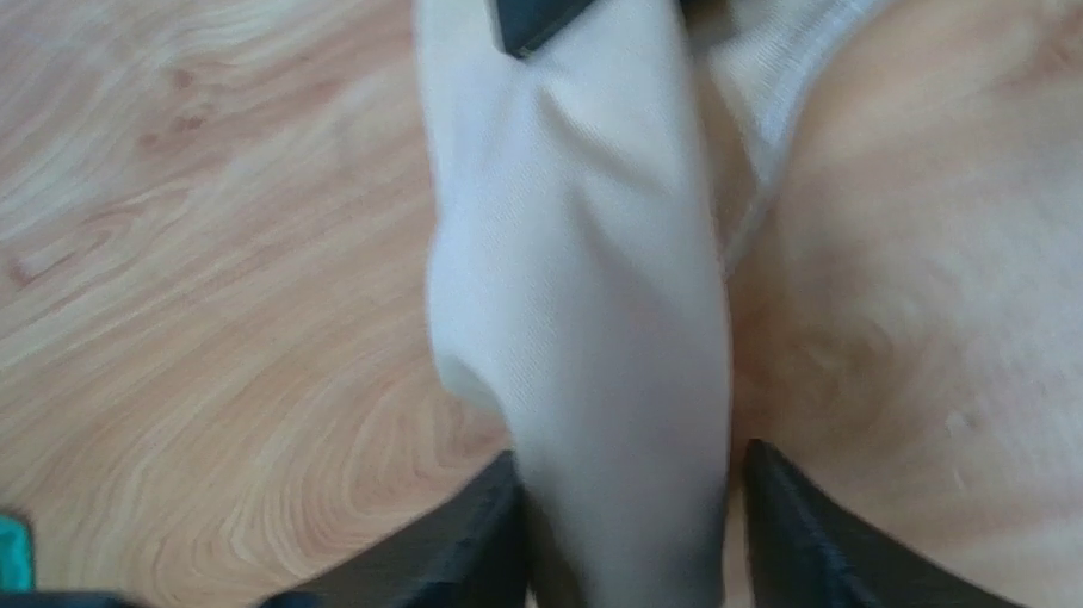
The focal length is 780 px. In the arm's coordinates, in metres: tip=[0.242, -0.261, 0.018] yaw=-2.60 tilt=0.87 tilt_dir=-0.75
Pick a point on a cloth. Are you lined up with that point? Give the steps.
Cloth: at (577, 266)
Spot straight below the gripper: (646, 466)
Gap right in the image ≈ -0.002 m
Gap up in the image ≈ 0.035 m
Image right, in the arm's axes = (cos(yaw), sin(yaw)) = (cos(-2.60), sin(-2.60)) = (-0.857, -0.516)
Image up, in the arm's axes = (-sin(yaw), cos(yaw)) = (0.516, -0.857)
Move = gap right × image right + gap up × image up = -0.002 × (-0.857, -0.516) + 0.035 × (0.516, -0.857) = (0.020, -0.029) m
New position = tip + move = (0.242, -0.261) + (0.020, -0.029) = (0.262, -0.290) m
Length of the move = √(0.020² + (-0.029)²) = 0.035 m
Lined up (within 0.02 m)? 0.035 ≥ 0.02, so no
